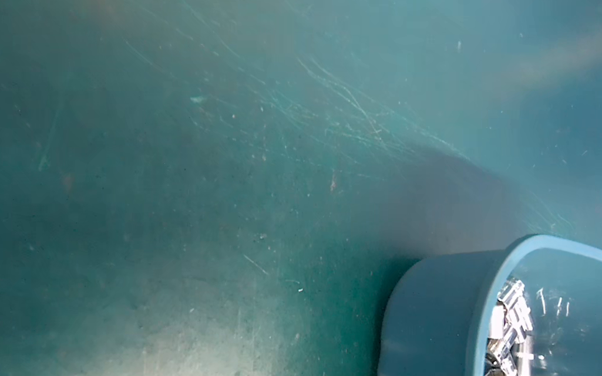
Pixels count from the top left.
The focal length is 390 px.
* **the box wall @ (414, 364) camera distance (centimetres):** 16
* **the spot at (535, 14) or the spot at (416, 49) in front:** spot at (416, 49)
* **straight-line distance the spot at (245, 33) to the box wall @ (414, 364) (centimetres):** 15
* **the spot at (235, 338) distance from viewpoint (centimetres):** 15
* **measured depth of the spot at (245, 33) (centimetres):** 16
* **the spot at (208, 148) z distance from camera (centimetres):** 15
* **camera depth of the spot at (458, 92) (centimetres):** 23
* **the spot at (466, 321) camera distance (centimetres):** 15
